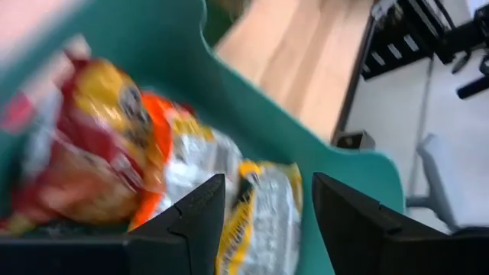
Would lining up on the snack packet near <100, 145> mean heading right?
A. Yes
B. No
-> B
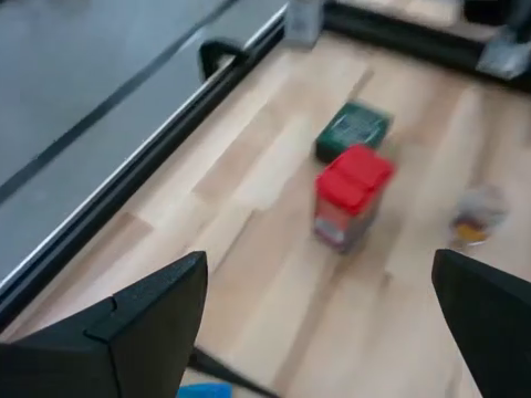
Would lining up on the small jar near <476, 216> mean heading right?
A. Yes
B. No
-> A
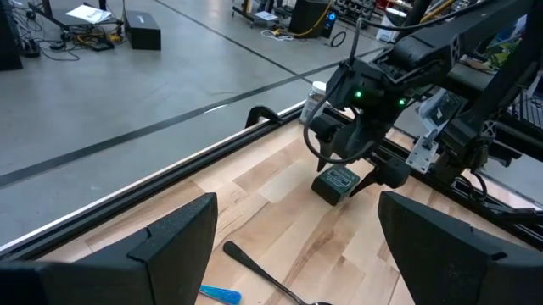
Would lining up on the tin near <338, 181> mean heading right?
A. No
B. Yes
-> B
